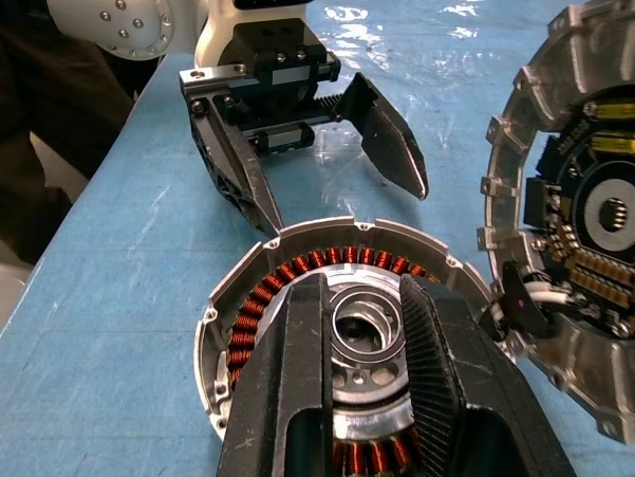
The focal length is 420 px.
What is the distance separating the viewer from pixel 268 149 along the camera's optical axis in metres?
0.215

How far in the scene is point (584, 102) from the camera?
0.101m

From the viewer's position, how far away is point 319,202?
20.1 centimetres

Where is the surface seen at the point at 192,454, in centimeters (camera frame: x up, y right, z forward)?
(-6.6, -3.8, 12.7)

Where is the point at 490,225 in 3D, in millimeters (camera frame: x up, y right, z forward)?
(4, 57, 136)

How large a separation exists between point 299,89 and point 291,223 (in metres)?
0.066

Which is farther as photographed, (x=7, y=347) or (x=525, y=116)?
(x=7, y=347)

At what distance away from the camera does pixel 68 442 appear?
0.130 m

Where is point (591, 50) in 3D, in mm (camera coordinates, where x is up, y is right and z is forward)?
(44, 64, 97)

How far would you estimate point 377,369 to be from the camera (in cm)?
11.9

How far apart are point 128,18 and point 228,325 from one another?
178 millimetres

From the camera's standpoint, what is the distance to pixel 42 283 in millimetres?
171

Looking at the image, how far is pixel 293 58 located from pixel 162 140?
0.311ft

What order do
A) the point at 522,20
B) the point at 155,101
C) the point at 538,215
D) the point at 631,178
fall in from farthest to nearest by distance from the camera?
1. the point at 522,20
2. the point at 155,101
3. the point at 538,215
4. the point at 631,178

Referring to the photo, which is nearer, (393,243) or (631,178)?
(631,178)

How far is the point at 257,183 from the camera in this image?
5.95 inches

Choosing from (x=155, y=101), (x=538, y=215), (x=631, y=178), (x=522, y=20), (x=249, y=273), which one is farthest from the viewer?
(x=522, y=20)

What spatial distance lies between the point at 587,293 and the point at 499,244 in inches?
1.29

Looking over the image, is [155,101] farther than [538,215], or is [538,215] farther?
[155,101]

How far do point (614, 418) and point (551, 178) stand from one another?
6.1 centimetres

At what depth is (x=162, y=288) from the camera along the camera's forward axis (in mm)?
169

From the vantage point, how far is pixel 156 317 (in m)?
0.159
